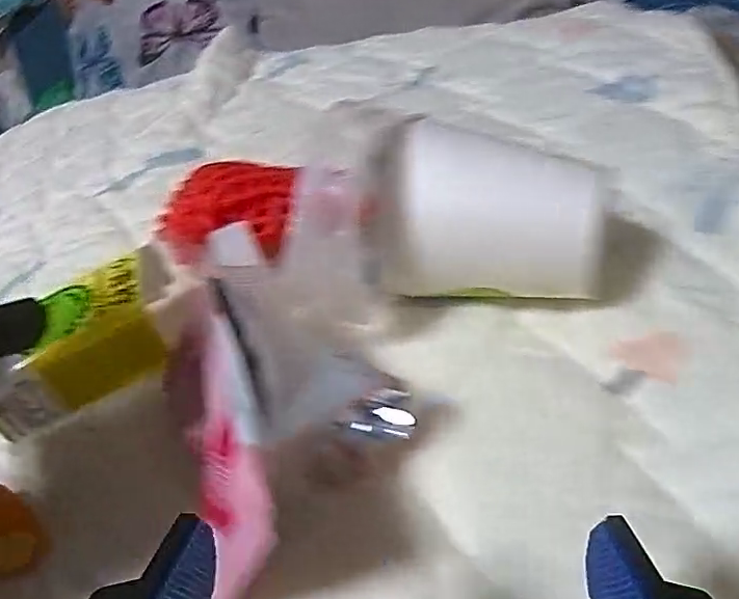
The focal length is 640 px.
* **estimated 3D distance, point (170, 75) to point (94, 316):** 108cm
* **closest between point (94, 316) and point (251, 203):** point (94, 316)
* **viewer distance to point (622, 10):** 45cm
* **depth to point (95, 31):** 121cm
